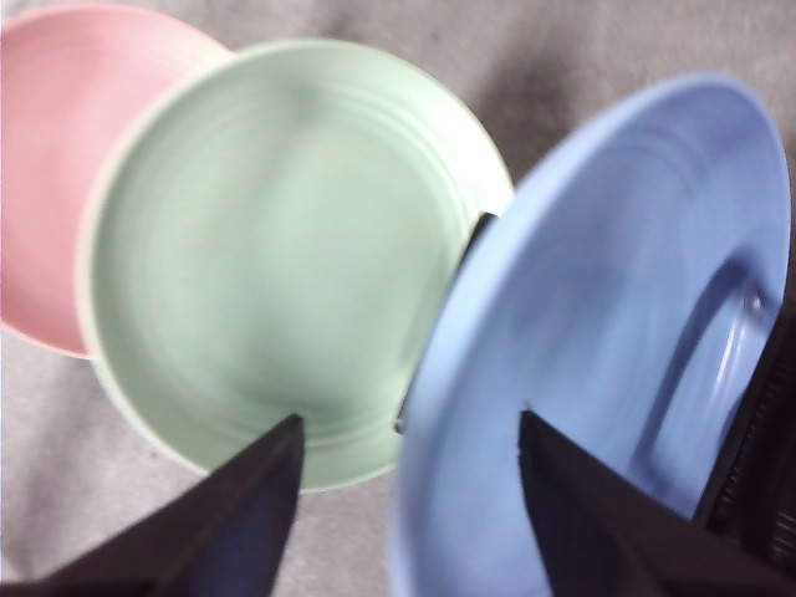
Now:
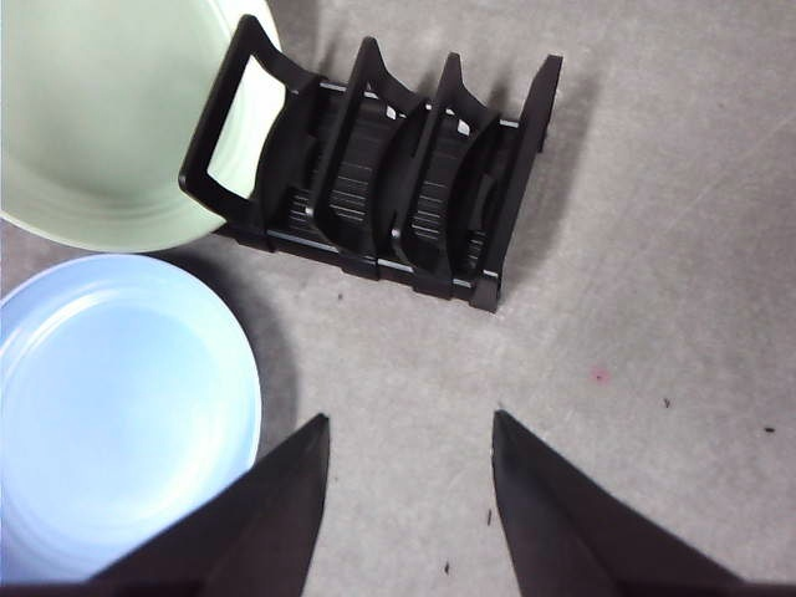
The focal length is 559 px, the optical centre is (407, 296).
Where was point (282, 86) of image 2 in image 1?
hidden
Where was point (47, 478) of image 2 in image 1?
out of view
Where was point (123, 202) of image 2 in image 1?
[328, 413]
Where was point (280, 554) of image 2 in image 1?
on the gripper
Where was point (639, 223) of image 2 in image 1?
out of view
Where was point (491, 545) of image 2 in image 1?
out of view
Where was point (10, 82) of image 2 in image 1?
[217, 301]
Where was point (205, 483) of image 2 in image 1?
out of view
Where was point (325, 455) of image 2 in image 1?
on the gripper
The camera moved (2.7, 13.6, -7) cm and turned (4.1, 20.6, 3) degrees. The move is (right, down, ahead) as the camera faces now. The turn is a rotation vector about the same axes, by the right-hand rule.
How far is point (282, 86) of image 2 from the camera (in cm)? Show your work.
In image 1: hidden, so can't triangulate
Depth by eye ≈ 33.9 cm
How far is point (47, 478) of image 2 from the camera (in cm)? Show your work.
In image 1: out of view, so can't triangulate
Depth by eye ≈ 33.1 cm
